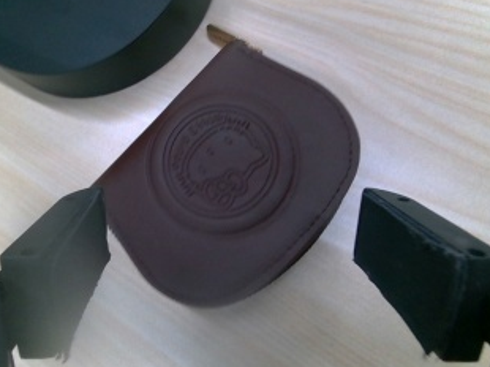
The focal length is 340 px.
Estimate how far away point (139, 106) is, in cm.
18.8
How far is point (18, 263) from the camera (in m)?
0.07
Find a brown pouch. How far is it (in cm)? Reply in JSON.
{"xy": [226, 182], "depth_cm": 14.1}
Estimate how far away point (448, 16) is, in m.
0.16
